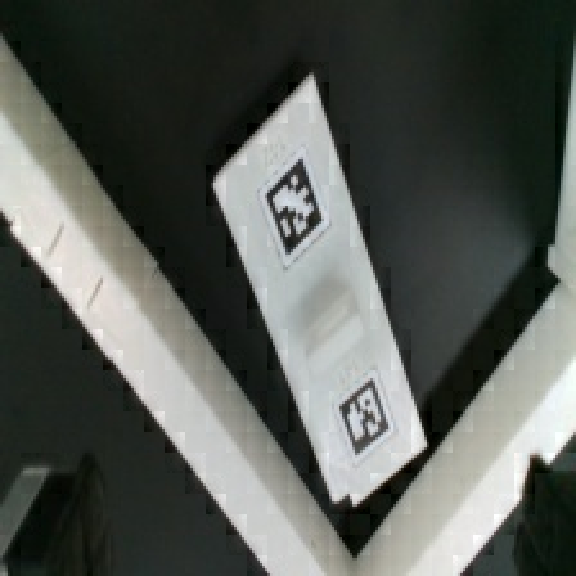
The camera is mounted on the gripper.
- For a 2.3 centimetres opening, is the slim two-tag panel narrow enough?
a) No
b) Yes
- a
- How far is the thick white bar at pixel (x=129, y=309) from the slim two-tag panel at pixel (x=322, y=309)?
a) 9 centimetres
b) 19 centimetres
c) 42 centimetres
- a
